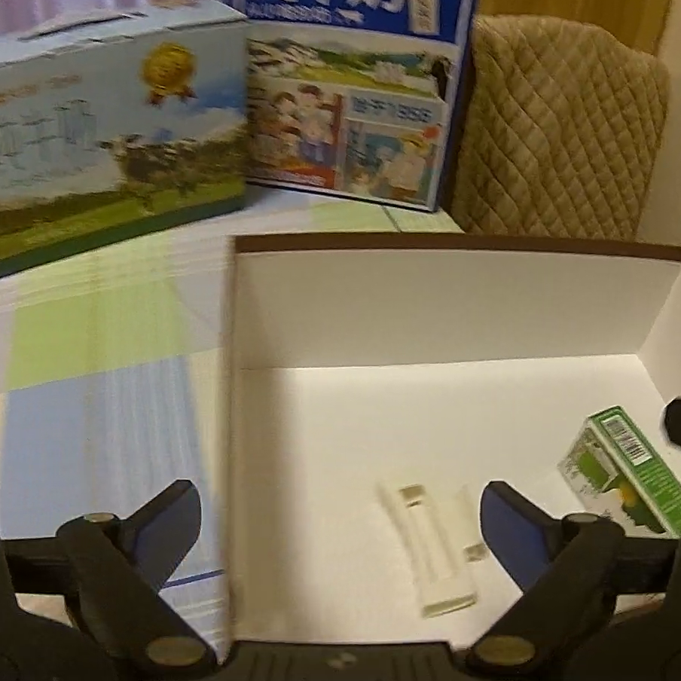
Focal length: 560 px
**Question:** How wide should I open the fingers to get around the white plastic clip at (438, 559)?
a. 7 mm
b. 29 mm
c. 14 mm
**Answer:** b.

